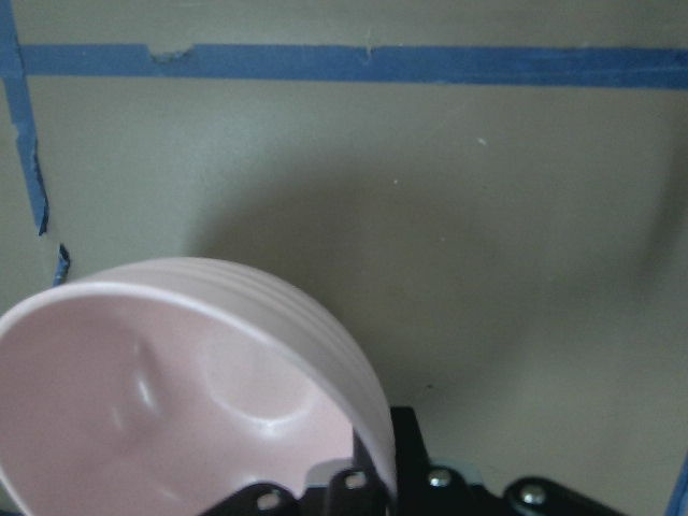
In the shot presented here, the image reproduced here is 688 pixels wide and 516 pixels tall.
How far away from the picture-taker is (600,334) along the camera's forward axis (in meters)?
0.156

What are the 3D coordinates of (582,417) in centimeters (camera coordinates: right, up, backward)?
(8.0, -5.3, -16.9)

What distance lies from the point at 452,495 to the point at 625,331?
8.4cm

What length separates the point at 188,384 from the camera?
179mm

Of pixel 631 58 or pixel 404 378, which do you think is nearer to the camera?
pixel 631 58

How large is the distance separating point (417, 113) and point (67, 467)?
149 mm

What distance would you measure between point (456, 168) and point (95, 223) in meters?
0.132

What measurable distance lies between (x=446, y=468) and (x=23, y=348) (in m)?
0.113

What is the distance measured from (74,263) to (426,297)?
0.136 metres

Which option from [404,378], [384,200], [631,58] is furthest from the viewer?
[404,378]

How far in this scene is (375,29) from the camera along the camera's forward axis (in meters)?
0.139

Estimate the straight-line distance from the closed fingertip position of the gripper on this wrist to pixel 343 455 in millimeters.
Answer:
17

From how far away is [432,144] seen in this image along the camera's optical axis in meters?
0.147

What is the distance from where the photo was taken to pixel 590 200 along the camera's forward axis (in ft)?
0.467

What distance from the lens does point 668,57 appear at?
125 mm

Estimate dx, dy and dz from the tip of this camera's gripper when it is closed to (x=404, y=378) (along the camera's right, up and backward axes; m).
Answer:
(0.009, 0.015, -0.019)

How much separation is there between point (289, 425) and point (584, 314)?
107 millimetres

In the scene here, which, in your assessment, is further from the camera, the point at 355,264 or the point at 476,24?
the point at 355,264

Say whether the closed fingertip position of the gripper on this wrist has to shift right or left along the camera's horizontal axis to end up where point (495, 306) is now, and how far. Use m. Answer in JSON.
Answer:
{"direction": "right", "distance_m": 0.036}

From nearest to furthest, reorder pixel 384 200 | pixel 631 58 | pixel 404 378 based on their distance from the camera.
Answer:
1. pixel 631 58
2. pixel 384 200
3. pixel 404 378

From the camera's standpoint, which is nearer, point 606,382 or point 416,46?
point 416,46

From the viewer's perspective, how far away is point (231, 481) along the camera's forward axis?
0.178 m

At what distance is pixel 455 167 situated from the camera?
0.148 meters

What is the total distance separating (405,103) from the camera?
14.4 centimetres

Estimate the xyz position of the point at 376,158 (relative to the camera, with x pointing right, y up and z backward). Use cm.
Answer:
(1.0, 3.1, -15.2)

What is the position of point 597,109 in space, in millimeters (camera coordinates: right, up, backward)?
(67, 40, -133)

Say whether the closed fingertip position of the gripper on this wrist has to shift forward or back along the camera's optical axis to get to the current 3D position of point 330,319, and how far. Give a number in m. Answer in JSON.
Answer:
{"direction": "back", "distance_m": 0.023}
